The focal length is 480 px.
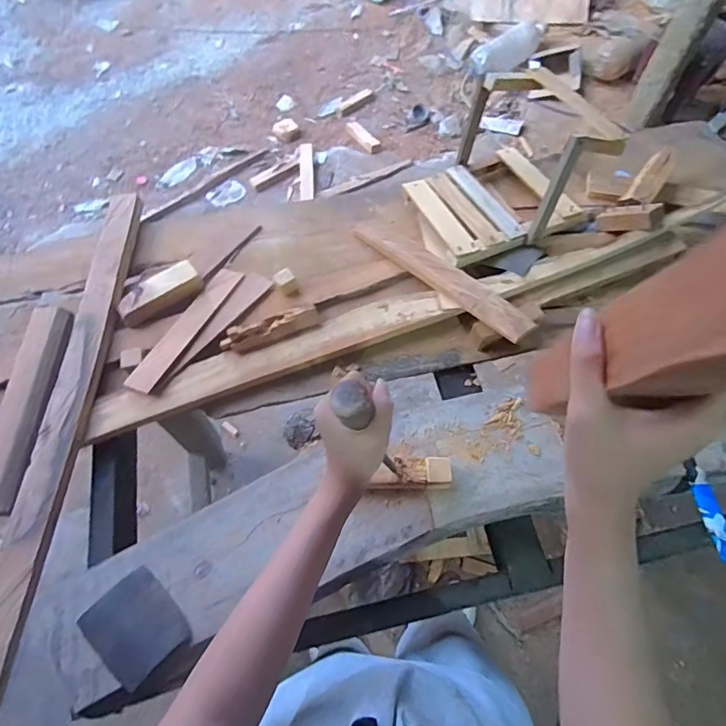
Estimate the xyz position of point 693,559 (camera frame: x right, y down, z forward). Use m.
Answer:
(0.848, 0.505, 1.231)

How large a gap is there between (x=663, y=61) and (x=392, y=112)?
100.6 centimetres

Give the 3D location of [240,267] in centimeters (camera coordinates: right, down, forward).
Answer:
(-21.5, -16.8, 84.6)

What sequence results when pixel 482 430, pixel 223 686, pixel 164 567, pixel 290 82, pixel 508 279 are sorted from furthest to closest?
pixel 290 82
pixel 508 279
pixel 482 430
pixel 164 567
pixel 223 686

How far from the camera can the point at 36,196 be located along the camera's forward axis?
1.914 m

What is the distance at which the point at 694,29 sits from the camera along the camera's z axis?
1.513 meters

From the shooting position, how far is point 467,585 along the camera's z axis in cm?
62.8

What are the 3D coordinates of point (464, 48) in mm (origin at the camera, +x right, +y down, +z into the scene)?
(465, -1436, 2190)

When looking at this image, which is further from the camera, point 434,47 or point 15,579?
point 434,47

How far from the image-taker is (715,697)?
113.0 cm

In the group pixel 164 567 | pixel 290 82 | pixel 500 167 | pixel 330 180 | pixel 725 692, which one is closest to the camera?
pixel 164 567

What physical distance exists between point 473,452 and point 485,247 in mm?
351

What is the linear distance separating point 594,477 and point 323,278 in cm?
62.1

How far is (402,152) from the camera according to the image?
197.0 cm

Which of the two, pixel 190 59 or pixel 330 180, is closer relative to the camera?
pixel 330 180

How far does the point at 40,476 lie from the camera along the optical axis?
628mm

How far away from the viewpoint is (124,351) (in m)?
0.729

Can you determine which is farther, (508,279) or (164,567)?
(508,279)

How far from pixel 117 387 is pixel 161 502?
72.5 centimetres

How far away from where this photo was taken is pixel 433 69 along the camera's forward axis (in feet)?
7.318

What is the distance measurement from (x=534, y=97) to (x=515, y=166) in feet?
4.651

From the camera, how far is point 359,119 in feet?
6.859

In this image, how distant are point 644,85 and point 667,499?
1689 millimetres
